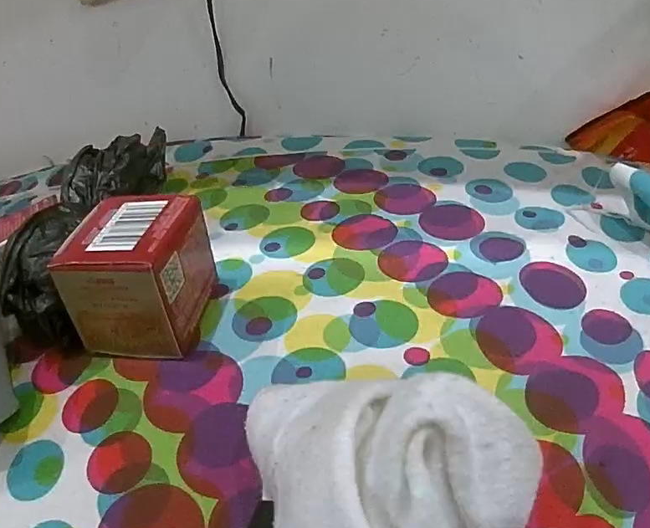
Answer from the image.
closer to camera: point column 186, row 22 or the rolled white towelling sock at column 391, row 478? The rolled white towelling sock at column 391, row 478 is in front.
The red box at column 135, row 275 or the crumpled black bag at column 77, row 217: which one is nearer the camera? The red box is closest.
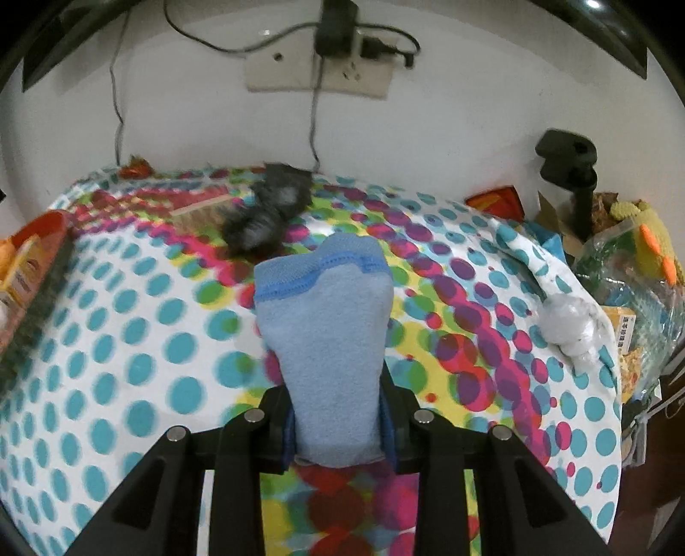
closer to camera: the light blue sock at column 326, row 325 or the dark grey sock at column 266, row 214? The light blue sock is in front.
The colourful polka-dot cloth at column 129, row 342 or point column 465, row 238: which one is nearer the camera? The colourful polka-dot cloth at column 129, row 342 is closest.
